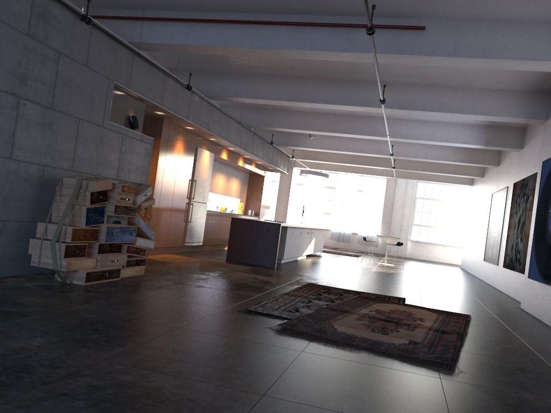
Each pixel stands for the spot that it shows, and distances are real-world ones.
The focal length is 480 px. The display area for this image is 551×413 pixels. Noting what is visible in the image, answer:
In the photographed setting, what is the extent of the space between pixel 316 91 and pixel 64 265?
6.09 metres

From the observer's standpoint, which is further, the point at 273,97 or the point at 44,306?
the point at 273,97

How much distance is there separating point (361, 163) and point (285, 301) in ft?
41.5

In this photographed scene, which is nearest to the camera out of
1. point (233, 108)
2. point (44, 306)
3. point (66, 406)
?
point (66, 406)

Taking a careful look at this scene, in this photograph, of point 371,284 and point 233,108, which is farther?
point 233,108

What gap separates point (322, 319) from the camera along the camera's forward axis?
524cm

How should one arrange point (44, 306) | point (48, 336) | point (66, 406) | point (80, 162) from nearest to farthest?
point (66, 406) < point (48, 336) < point (44, 306) < point (80, 162)

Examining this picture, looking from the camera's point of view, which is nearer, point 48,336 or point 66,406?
point 66,406

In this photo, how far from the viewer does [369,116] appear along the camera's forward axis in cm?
1226

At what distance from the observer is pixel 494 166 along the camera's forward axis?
1436cm

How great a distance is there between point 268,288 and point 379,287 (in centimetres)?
277

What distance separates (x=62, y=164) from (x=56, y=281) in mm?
1545

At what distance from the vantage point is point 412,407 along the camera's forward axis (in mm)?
2972

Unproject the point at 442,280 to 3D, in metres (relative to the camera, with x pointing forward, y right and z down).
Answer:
(12.61, 3.87, 1.68)

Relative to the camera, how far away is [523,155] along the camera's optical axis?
36.8 ft

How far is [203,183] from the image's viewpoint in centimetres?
1128

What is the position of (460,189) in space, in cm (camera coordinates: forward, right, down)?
(2284, 791, -131)

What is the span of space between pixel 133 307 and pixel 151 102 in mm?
4379

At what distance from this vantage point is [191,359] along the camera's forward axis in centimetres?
334

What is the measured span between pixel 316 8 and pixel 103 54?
2999mm

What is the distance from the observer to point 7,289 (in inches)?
189

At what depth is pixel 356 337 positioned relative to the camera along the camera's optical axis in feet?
14.9

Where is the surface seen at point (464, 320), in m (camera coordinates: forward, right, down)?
(6.33, 2.24, 1.38)
